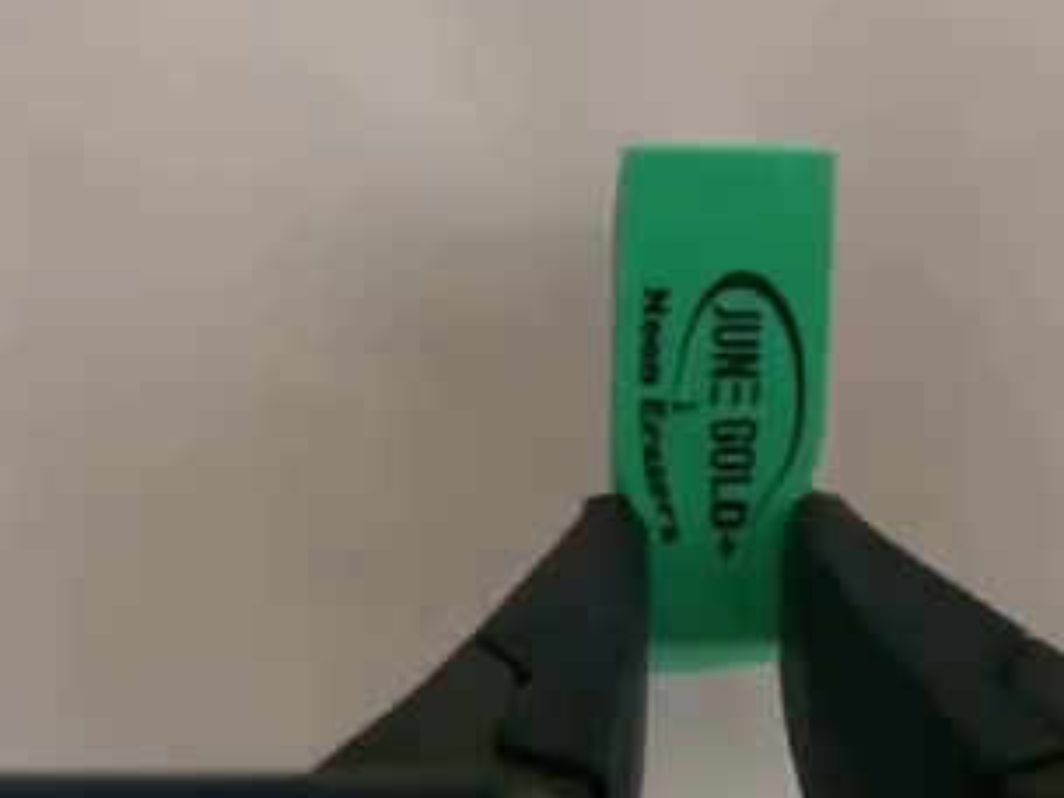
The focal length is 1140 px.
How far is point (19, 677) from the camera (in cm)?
12.2
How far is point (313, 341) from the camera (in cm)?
12.5
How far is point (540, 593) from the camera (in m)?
0.081
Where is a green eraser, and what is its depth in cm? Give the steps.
Pixel: (726, 341)
Endpoints: (709, 668), (726, 147)
Span in pixels = sqrt((726 - 709)^2 + (668 - 147)^2) = 521 px
Physical span: about 4.5 cm
Distance from the camera = focal length * physical span / span in pixels = 1140 * 4.5 / 521 = 9.8 cm
